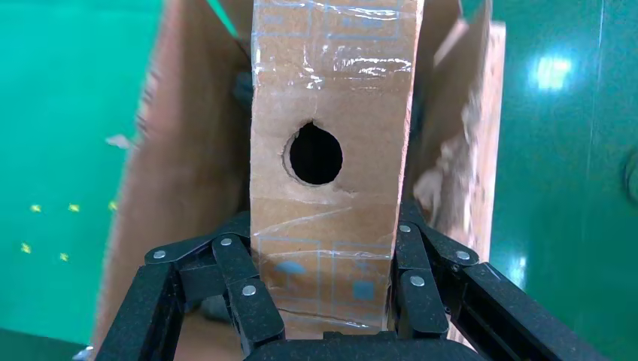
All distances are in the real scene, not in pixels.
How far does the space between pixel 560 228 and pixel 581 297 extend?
4.05 inches

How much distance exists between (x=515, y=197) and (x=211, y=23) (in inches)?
17.95

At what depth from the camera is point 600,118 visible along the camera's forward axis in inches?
18.05

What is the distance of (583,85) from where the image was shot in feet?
1.509

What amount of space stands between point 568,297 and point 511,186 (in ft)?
0.581

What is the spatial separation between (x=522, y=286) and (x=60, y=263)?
688mm

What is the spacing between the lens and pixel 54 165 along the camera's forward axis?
1.635 ft

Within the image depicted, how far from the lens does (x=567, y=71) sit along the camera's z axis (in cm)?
46.1

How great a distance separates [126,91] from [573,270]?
70.5cm

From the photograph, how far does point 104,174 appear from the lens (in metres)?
0.493

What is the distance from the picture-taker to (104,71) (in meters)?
0.496

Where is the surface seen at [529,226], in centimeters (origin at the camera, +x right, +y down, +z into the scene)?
(29.7, 6.1, 46.5)

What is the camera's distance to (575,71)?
0.461 meters

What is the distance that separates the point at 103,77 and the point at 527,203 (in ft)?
2.151

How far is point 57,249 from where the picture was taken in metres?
0.497

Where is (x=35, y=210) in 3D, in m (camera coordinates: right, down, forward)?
(-0.439, 0.040, 0.500)

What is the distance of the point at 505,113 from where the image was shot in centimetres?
46.7

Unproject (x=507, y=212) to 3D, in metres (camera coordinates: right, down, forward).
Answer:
(0.266, 0.040, 0.465)
